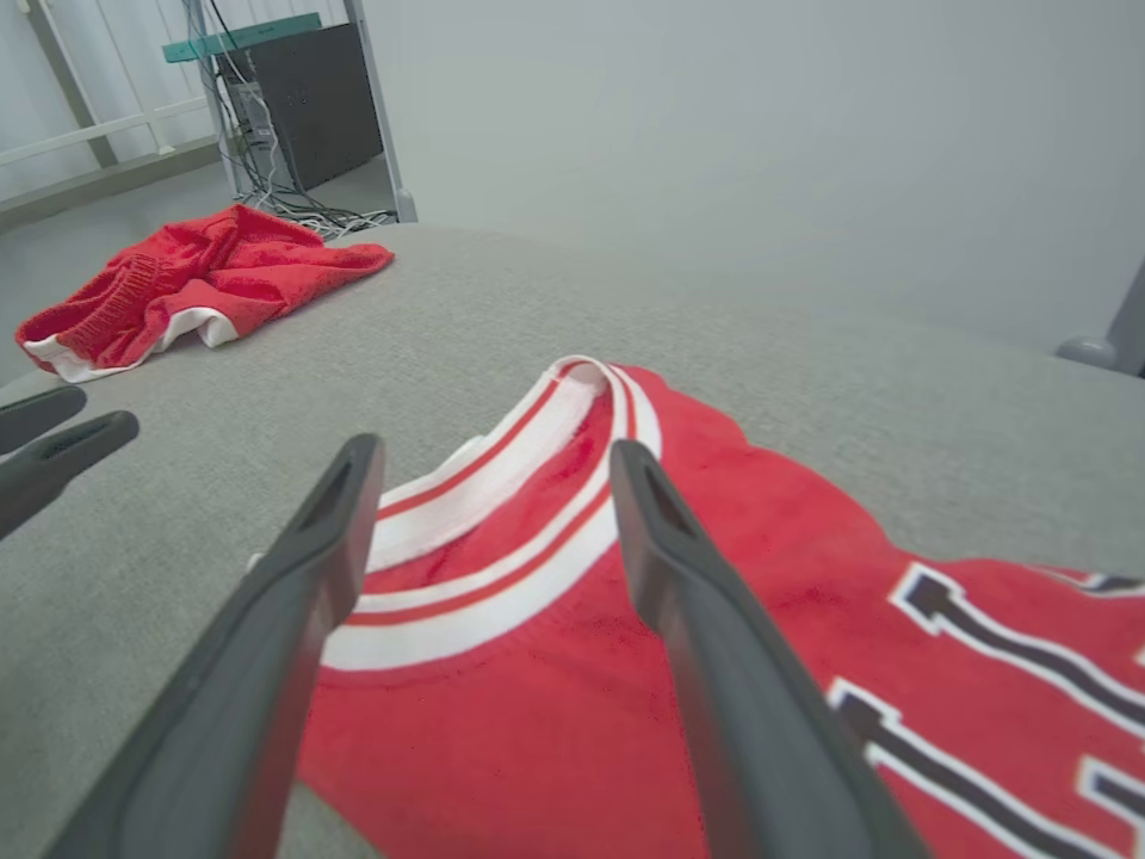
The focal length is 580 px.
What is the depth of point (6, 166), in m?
2.252
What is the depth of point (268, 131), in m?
1.872
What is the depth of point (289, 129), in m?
1.876
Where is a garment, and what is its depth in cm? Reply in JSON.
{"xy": [234, 266], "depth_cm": 41.7}
